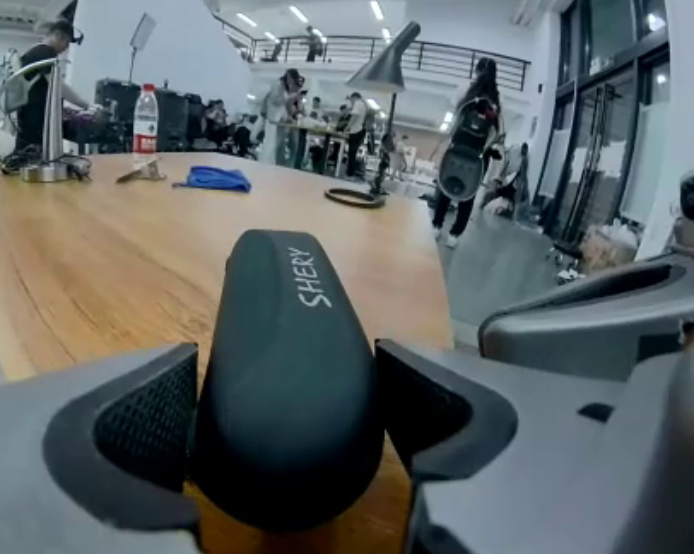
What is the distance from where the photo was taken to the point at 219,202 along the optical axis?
0.39 metres

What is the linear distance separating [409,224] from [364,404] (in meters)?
0.49

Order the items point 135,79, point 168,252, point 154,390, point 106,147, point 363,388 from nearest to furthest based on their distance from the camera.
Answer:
point 154,390 → point 363,388 → point 168,252 → point 106,147 → point 135,79

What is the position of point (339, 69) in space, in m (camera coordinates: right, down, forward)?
(0.045, -4.760, 4.824)

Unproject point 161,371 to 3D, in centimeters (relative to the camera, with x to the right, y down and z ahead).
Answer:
(-6.2, 3.6, 7.5)

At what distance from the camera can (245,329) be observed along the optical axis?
4.16 inches

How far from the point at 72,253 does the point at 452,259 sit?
8.276 feet

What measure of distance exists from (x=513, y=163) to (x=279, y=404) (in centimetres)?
606.2

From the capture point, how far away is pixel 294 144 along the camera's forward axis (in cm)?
337.6

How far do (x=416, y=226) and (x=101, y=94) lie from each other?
11.628 feet

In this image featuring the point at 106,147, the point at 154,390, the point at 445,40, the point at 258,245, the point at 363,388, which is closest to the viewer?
the point at 154,390

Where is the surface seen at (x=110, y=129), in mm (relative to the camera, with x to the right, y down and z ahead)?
(-1534, -923, 1049)

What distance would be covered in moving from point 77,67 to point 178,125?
172.1 centimetres

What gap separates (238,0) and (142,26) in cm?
389.1

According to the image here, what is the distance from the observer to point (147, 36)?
1505 mm

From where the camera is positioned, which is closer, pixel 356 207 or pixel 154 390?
pixel 154 390

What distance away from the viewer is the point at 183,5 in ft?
6.76

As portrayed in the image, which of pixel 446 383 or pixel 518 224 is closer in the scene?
pixel 446 383

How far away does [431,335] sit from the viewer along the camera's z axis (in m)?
0.23

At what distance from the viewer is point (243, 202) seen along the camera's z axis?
427mm

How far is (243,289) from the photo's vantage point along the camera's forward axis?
0.394ft

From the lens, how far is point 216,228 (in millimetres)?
298

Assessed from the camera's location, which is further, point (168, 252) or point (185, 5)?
point (185, 5)
